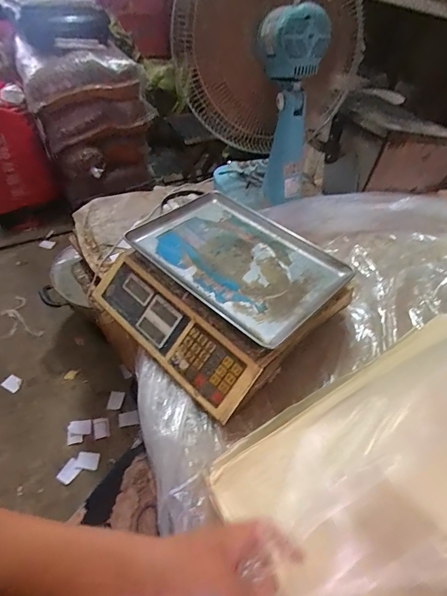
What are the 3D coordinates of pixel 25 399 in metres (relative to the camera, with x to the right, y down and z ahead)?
(-0.572, 0.293, 1.066)

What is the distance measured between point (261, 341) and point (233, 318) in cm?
5.9

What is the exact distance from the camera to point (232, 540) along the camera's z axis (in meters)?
0.319

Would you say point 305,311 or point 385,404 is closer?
point 385,404

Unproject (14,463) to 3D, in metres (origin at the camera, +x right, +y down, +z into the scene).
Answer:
(-0.527, 0.418, 0.931)

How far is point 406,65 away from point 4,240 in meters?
1.616

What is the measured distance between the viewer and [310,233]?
858 millimetres

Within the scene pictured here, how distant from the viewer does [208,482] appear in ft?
1.503

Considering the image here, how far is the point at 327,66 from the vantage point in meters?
0.834

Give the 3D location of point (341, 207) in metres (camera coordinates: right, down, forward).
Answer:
(0.264, -0.203, 0.830)

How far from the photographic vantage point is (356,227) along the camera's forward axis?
85.6 centimetres

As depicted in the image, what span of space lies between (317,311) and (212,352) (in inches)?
6.65

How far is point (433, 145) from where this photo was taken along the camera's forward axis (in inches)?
33.15

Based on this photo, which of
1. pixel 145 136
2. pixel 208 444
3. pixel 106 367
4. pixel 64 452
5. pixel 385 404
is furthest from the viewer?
pixel 145 136

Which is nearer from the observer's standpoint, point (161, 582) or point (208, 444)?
point (161, 582)

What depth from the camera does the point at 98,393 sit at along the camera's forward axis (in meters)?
1.074

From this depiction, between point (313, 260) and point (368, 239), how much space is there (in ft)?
0.924

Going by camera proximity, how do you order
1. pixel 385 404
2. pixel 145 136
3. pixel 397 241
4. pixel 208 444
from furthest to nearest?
pixel 145 136 > pixel 397 241 > pixel 208 444 > pixel 385 404

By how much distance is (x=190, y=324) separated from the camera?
567 millimetres

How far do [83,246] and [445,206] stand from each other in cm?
83.1

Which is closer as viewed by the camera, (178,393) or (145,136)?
(178,393)

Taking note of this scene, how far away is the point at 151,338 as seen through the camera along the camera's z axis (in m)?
0.596

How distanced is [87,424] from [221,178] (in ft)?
2.459
